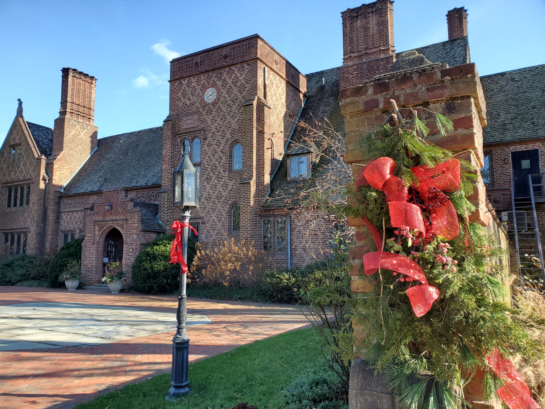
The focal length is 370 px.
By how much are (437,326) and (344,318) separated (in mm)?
2536

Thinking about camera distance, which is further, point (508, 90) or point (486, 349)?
point (508, 90)

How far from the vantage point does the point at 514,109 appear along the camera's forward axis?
16.2 meters

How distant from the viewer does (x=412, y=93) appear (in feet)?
8.53

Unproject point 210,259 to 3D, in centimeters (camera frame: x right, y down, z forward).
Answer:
(-266, 234, 1608)

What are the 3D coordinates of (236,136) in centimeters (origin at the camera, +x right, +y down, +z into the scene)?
(-173, -323, 1792)

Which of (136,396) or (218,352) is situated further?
(218,352)

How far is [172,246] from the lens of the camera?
211 inches

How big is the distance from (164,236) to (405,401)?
16419 millimetres

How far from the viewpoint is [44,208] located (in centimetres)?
2522

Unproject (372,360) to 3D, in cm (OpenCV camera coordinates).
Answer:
(59, 92, 221)

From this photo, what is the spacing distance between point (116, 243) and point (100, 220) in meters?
2.20

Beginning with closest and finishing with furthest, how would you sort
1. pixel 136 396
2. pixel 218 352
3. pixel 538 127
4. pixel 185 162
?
pixel 136 396 → pixel 185 162 → pixel 218 352 → pixel 538 127

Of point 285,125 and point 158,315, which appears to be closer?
point 158,315

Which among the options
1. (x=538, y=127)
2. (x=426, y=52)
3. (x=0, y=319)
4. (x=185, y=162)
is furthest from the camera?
(x=426, y=52)

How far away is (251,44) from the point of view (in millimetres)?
17766

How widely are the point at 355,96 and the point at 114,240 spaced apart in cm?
2121

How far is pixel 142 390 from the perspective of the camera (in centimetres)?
489

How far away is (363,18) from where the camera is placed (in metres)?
18.6

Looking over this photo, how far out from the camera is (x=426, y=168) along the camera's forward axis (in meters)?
2.17

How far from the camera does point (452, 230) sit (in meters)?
2.04

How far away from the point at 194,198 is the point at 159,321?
19.0ft

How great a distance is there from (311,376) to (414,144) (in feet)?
10.9
